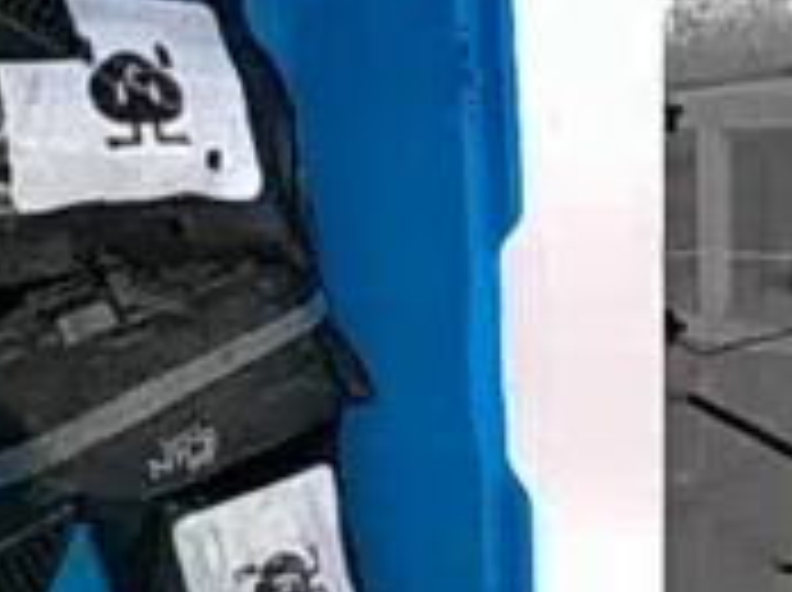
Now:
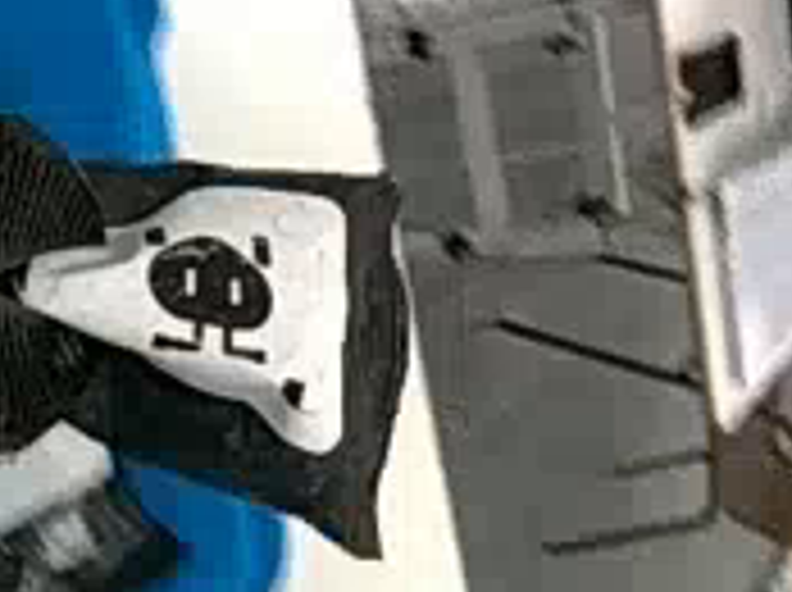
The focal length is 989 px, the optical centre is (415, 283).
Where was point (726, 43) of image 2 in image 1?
out of view
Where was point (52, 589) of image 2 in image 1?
out of view
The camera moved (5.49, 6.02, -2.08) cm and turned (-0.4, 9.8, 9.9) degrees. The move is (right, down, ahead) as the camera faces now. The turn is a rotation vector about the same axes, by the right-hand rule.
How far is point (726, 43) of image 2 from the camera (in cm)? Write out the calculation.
Match in image 1: out of view, so can't triangulate
Depth ≈ 106.7 cm
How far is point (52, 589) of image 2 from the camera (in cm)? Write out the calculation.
Match in image 1: out of view, so can't triangulate
Depth ≈ 30.9 cm
